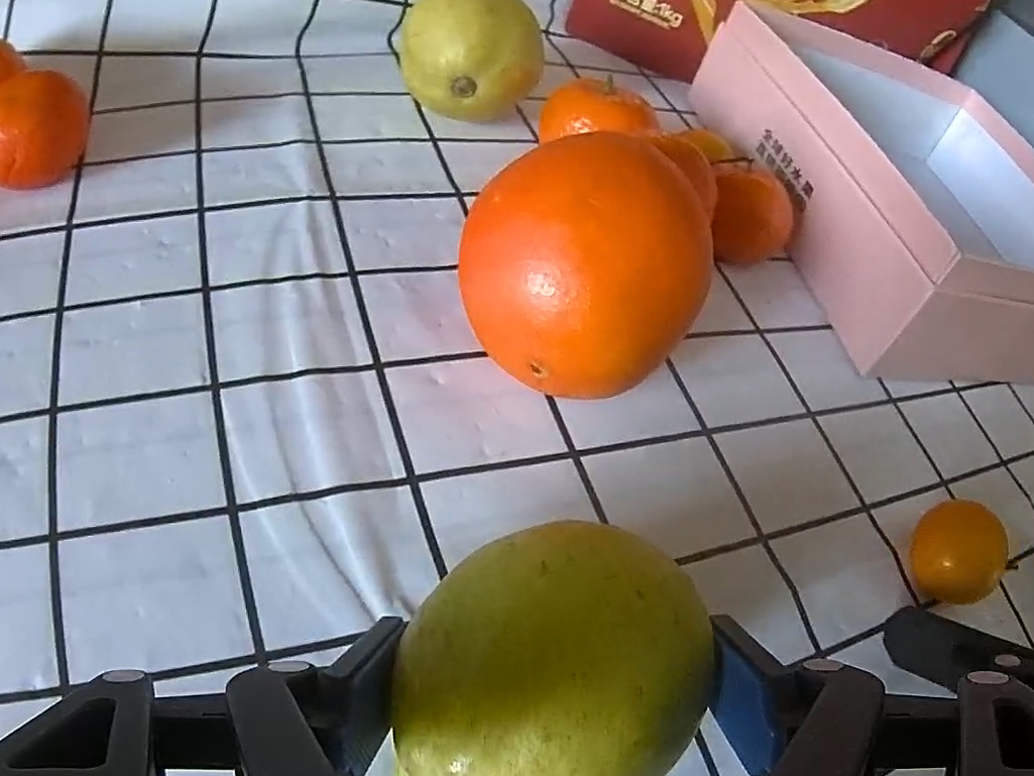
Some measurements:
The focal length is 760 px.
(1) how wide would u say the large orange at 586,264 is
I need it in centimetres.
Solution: Around 6.5 centimetres.
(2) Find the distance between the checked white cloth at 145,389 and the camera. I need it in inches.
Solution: Around 7.2 inches.
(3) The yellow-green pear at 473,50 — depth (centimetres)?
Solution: Around 25.6 centimetres.
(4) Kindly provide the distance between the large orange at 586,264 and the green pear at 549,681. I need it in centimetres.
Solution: Around 10.5 centimetres.
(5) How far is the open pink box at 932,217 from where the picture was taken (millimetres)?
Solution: Around 229 millimetres.
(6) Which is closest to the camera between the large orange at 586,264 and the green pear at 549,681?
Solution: The green pear.
